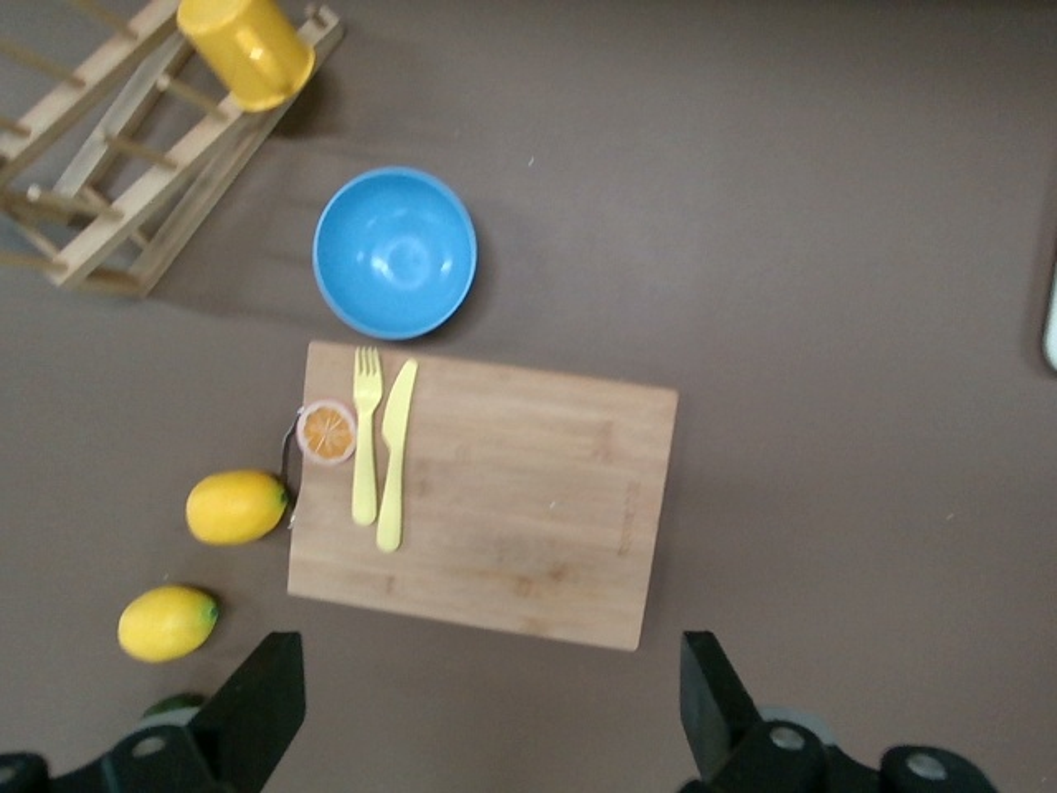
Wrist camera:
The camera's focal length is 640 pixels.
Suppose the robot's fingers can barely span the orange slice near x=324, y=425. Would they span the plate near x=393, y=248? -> No
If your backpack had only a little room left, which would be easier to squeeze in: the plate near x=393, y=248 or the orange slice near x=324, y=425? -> The orange slice
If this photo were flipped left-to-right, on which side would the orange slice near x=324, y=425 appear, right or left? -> Right
